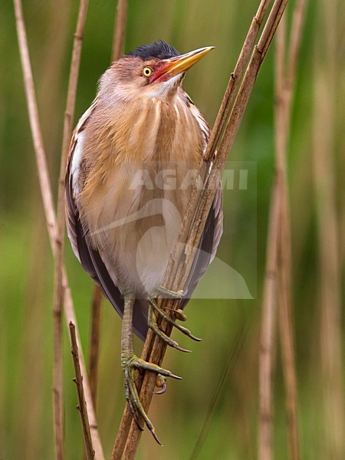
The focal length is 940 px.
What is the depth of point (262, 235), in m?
0.621
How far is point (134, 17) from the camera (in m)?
0.617
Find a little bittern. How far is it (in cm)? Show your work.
Position in the image: (139, 192)
Endpoints: (136, 422), (142, 47)
Apparent size = √((142 − 136)² + (422 − 47)²) = 375 px
True size ≈ 24.0 cm
Depth = focal length × true size / apparent size = 940 × 24.0 / 375 = 60.2 cm
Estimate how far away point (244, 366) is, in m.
0.635
